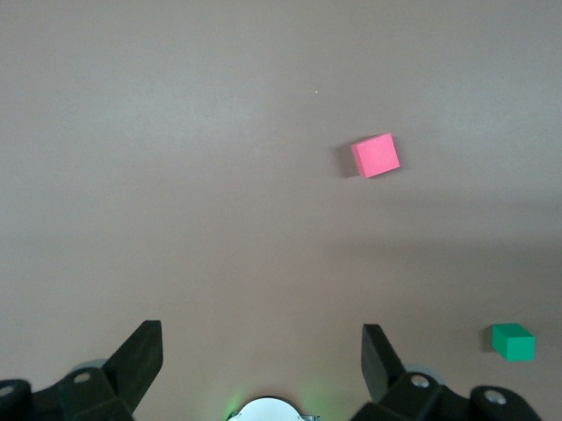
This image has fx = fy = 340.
How far into the scene is pixel column 123, row 380, counting from the camera? Round it.
12cm
In this image, is pixel column 307, row 172 over 30cm away from the camera? Answer yes or no.
yes
What's the range from the camera to pixel column 528, row 67? Round it.
58cm
closer to camera: pixel column 154, row 45 or pixel column 449, row 398?
pixel column 449, row 398
For this image, determine the depth of pixel column 523, row 371. Round it.
69cm
Report the depth value at pixel column 46, row 144. Round it.
65cm
What's the spatial distance between pixel column 307, row 172 and pixel column 46, row 144? Round it.
51cm
Determine the distance from pixel column 528, row 67 to pixel column 123, row 380. Round it.
74cm
